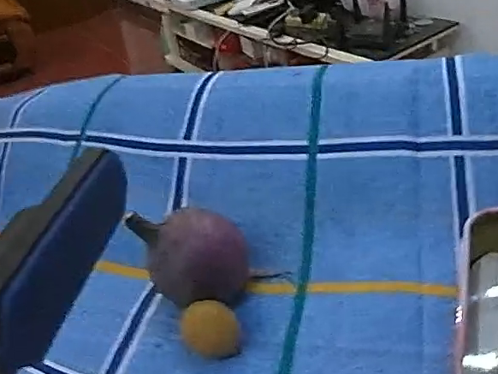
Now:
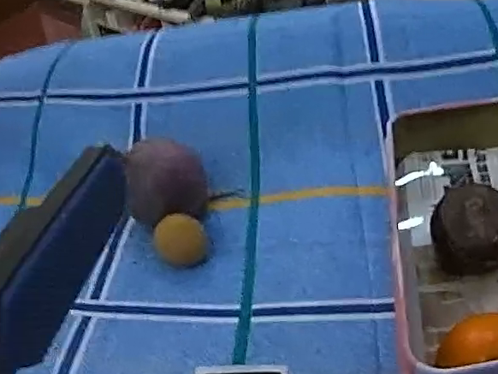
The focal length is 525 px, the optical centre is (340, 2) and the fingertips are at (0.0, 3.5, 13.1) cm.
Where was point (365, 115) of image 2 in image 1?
[440, 197]
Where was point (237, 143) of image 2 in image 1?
[289, 216]
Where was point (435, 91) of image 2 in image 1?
out of view
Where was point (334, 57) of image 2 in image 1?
[410, 125]
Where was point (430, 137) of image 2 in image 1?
out of view
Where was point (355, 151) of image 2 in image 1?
[424, 241]
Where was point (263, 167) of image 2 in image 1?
[316, 248]
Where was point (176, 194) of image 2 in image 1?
[210, 277]
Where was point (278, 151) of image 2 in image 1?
[335, 231]
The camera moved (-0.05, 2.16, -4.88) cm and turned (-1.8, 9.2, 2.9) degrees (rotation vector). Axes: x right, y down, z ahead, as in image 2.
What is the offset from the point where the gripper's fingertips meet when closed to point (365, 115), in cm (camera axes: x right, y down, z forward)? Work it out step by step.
Match in image 1: (440, 197)
Lens distortion: too large to triangulate
Depth ≈ 30.7 cm
Right of the camera = (x − centre x) × depth / focal length = (365 − 340) × 30.7 / 525 = 1.5 cm
Down from the camera = (y − centre y) × depth / focal length = (115 − 2) × 30.7 / 525 = 6.6 cm
Offset = (right, down, depth) − fingertips = (1.5, 6.6, 30.7) − (0.0, 3.5, 13.1) = (1.5, 3.1, 17.6) cm
Is that point where the fingertips would close? no
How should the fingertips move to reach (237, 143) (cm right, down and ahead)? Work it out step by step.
Match in image 1: (289, 216)
Lens distortion: too large to triangulate
Depth ≈ 30.3 cm
Right of the camera ≈ -6.2 cm
Down from the camera ≈ 8.4 cm
Offset = (right, down, depth) − fingertips = (-6.2, 8.4, 30.3) − (0.0, 3.5, 13.1) = (-6.2, 4.9, 17.2) cm
Is that point where the fingertips would close? no
